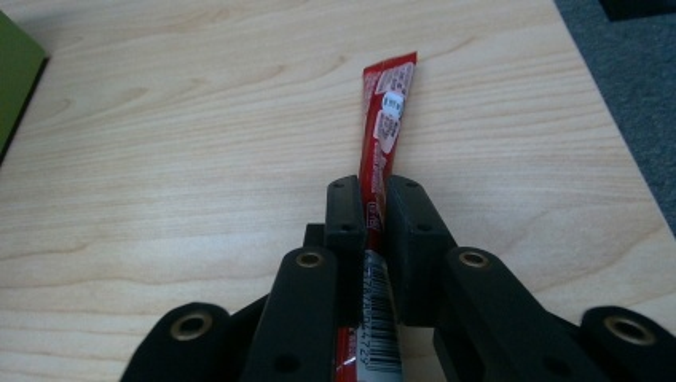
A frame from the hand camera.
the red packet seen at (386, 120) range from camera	13.1cm.
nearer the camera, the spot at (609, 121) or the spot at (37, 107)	The spot at (609, 121).
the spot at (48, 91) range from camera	21.8cm.
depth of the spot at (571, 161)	13.2cm.
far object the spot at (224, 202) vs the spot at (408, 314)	The spot at (224, 202).
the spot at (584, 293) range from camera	11.1cm.
